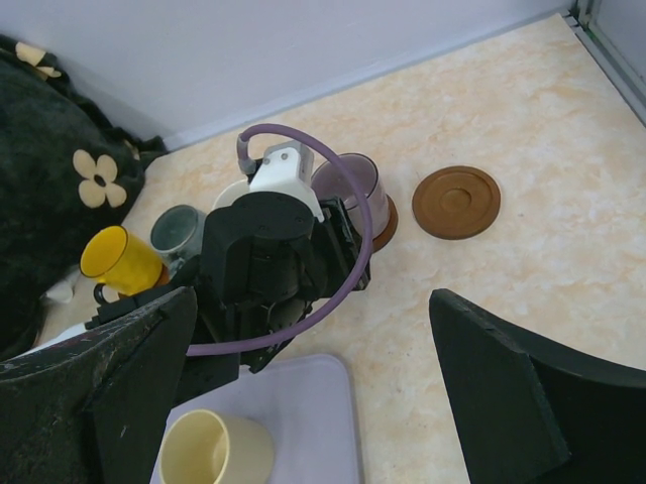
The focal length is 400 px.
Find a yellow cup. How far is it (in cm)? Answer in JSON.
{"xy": [117, 259], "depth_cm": 55.5}
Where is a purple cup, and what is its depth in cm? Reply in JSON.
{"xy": [328, 182], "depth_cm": 51.0}
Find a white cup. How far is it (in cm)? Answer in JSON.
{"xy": [209, 448], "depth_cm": 44.1}
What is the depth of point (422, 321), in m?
0.459
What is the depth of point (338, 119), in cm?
67.8
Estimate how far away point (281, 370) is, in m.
0.487
